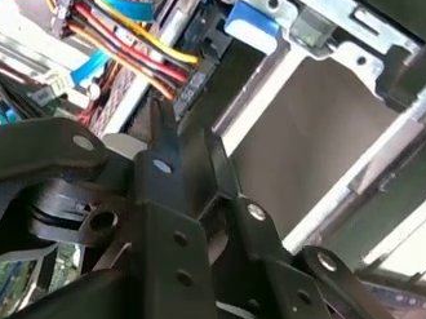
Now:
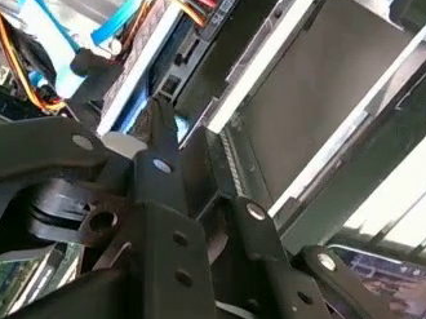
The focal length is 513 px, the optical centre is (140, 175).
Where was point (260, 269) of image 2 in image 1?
on the gripper
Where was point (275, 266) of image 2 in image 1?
on the gripper
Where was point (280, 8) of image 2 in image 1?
[258, 78]
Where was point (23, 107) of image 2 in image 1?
hidden
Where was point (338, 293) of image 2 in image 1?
on the gripper
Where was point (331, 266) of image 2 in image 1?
on the gripper
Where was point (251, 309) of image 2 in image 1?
on the gripper
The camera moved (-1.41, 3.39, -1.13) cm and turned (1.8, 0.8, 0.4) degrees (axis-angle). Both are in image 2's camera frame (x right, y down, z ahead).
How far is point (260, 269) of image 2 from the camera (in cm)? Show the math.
Same point in image 1: it moves with the camera, so can't triangulate
Estimated depth ≈ 10.0 cm
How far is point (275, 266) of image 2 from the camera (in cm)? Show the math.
Same point in image 1: it moves with the camera, so can't triangulate
Estimated depth ≈ 9.9 cm
